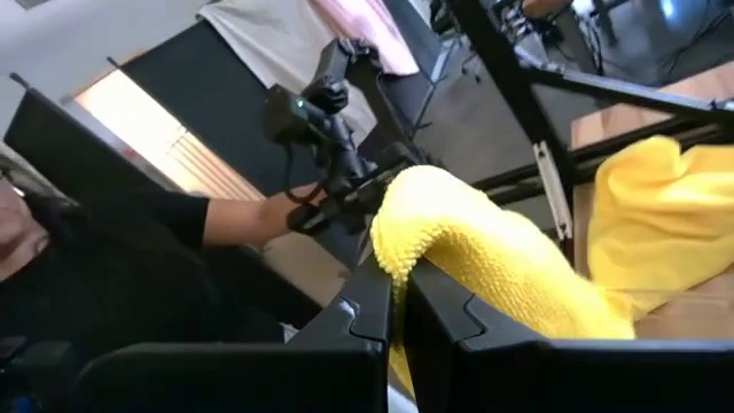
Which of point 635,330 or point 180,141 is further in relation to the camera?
point 180,141

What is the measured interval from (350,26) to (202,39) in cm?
151.8

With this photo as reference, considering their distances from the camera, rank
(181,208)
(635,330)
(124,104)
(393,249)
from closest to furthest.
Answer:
(393,249), (635,330), (181,208), (124,104)

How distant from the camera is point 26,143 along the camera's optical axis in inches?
53.07

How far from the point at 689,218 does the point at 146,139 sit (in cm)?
228.7

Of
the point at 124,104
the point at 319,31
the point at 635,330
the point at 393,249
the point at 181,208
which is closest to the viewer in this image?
the point at 393,249

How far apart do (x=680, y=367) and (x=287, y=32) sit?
3061mm

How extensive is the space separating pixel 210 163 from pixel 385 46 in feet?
7.35

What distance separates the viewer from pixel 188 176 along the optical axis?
2133 millimetres

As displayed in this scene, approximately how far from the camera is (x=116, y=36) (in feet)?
6.78

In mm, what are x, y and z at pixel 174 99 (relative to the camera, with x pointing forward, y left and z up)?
(2085, 1072, 597)

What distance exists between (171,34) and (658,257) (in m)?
2.57

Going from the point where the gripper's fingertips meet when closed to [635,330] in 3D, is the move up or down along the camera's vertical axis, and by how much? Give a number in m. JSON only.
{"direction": "down", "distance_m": 0.125}

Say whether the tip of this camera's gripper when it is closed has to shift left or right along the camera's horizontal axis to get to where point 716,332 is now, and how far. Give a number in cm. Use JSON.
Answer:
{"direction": "right", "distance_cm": 34.4}

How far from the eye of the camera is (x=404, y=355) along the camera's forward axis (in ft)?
0.30

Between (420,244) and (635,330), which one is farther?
(635,330)

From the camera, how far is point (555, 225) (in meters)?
0.59

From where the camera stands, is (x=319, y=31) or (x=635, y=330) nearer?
(x=635, y=330)

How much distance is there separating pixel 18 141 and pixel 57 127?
0.625 feet

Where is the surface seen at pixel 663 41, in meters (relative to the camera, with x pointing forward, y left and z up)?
(2.089, -1.677, 0.924)

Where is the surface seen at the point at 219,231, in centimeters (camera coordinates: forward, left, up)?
(62.0, 24.3, -4.2)

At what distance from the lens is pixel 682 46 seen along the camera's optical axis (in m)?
1.96

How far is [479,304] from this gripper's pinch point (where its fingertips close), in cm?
4.0

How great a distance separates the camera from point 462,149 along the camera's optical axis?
2.84 meters

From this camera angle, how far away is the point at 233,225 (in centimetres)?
61.9

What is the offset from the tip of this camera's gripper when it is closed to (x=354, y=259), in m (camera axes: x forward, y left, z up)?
(2.599, 0.092, -0.370)

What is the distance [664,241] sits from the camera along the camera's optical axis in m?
0.45
